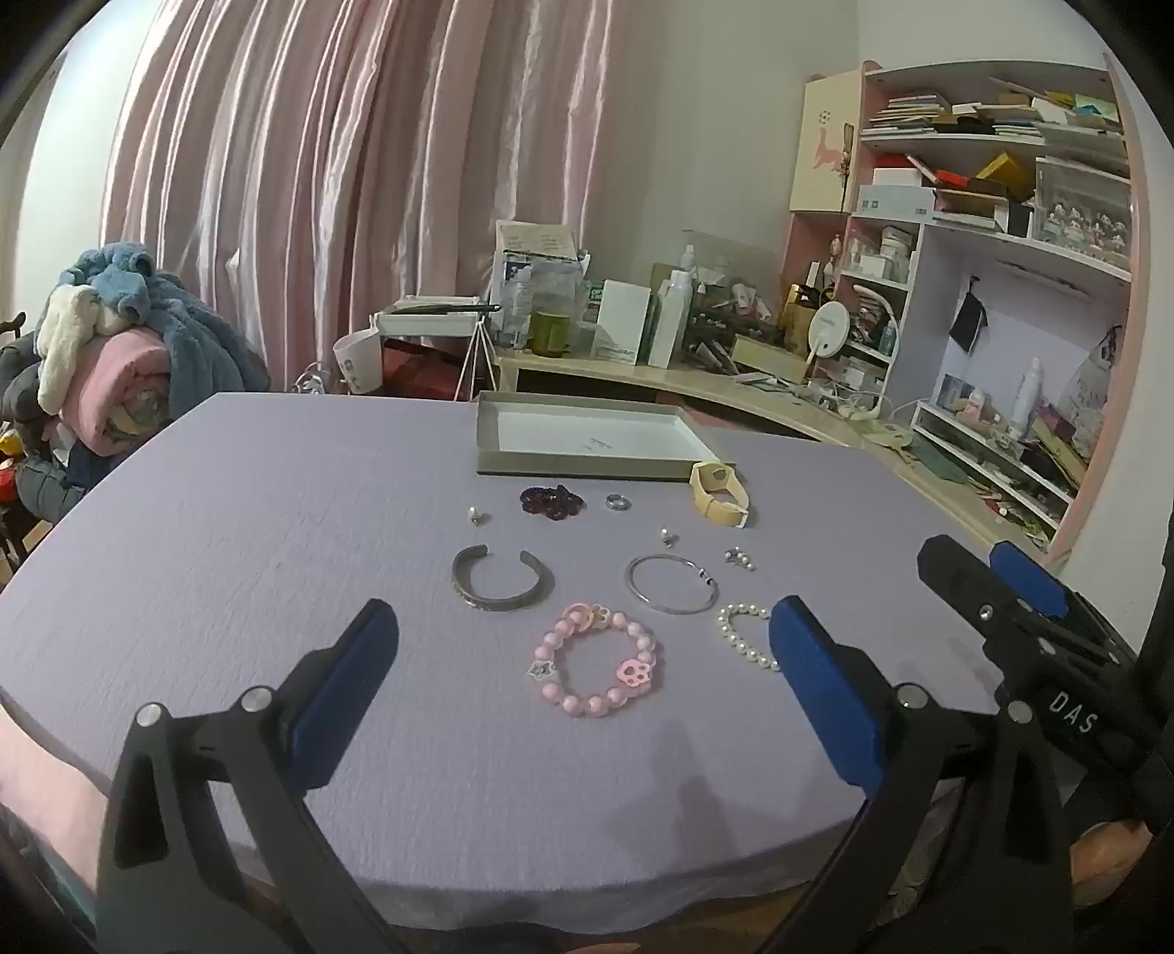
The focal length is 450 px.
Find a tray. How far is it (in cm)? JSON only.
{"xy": [544, 435], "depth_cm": 56.5}
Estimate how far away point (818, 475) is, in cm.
60.2
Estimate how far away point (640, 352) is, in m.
1.07
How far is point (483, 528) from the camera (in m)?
0.38
